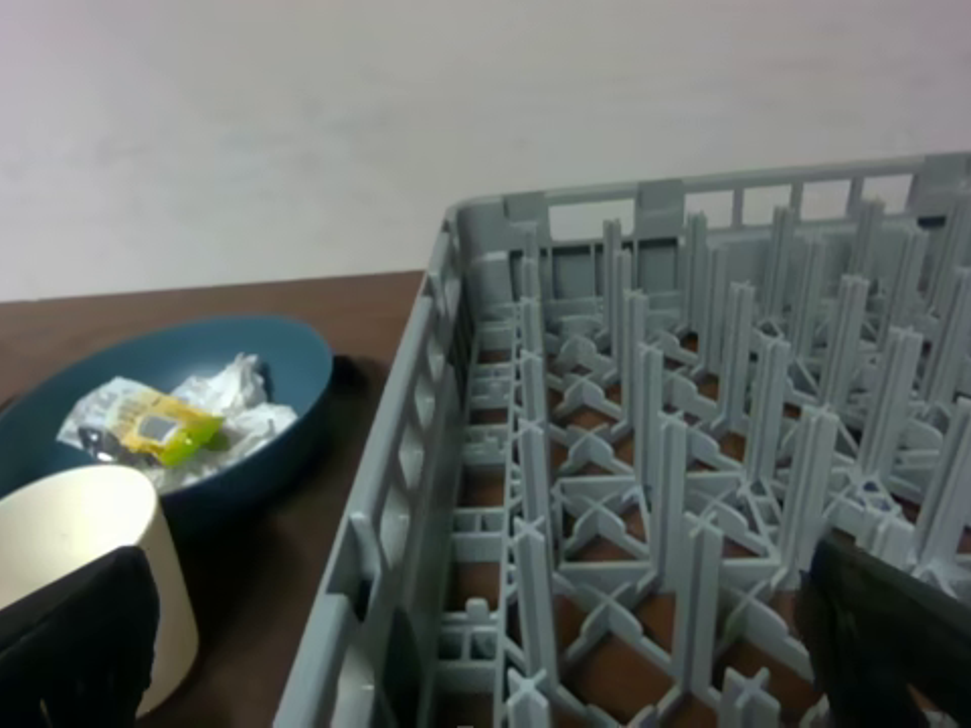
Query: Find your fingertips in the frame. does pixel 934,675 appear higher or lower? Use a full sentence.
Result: Pixel 934,675 is lower in the frame.
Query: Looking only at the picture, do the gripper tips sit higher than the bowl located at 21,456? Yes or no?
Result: No.
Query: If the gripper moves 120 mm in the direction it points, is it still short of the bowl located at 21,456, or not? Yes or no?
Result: yes
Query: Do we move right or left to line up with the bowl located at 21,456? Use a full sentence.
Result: Measured against the claw, the bowl located at 21,456 lies left.
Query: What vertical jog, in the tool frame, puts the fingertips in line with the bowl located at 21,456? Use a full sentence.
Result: For the arm to point straight at the bowl located at 21,456, its up/down shift in the gripper's frame is 139 mm down.
